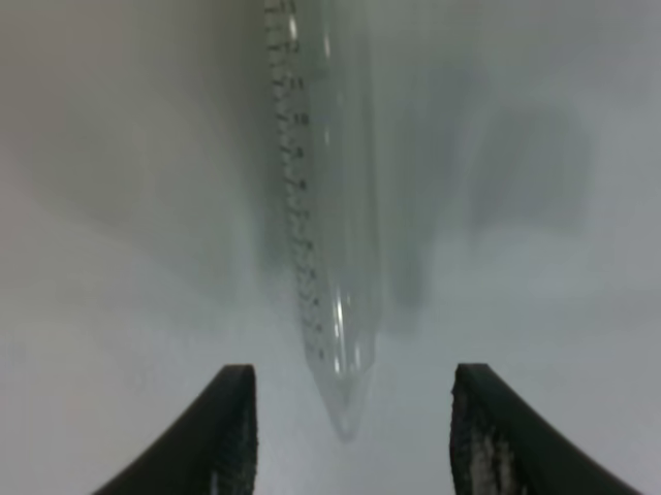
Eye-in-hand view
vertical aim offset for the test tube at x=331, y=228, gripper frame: Up: 0.9 in.
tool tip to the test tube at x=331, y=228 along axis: 1.4 in.
